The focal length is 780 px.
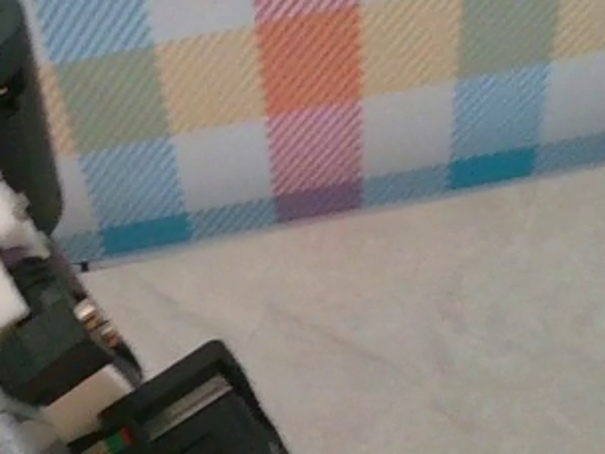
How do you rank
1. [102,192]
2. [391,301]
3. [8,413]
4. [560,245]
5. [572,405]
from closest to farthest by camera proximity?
[8,413]
[572,405]
[391,301]
[560,245]
[102,192]

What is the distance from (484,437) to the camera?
0.522 m

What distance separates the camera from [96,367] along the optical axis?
12.8cm

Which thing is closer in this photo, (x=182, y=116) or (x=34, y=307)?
(x=34, y=307)

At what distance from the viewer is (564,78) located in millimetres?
782

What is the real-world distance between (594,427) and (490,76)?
0.356m

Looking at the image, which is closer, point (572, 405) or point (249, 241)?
point (572, 405)

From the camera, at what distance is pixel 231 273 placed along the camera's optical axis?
2.200 feet

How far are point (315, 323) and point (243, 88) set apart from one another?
0.225m

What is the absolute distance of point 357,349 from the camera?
592mm

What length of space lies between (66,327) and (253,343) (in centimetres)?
48.8

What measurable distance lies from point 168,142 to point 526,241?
321mm

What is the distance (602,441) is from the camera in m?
0.516

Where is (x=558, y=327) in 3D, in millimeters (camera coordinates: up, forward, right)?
(-75, 599, 184)

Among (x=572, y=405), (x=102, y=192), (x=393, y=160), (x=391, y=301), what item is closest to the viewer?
(x=572, y=405)

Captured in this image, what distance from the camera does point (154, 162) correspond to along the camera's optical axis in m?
0.728

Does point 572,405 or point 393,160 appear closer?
point 572,405

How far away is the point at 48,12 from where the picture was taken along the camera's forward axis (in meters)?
0.625

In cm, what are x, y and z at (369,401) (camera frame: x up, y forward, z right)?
(-12.2, 55.0, 4.6)

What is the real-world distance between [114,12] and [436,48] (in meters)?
0.283

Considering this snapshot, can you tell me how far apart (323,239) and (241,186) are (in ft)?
0.370

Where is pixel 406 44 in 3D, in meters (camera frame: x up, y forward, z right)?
(0.156, 0.722, 0.087)

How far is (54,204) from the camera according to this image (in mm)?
204
